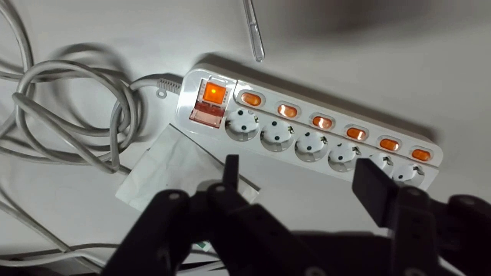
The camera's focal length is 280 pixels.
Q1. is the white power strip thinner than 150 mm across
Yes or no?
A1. Yes.

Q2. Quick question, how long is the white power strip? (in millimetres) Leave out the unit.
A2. 317

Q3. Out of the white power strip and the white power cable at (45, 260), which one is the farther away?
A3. white power cable

